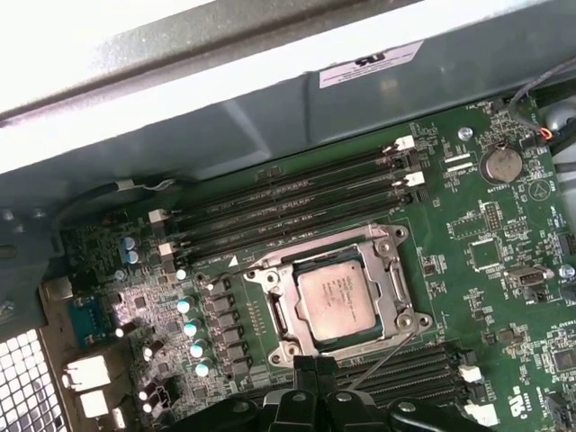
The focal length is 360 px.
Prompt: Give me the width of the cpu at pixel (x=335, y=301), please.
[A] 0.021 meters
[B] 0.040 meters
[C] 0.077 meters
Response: [B]

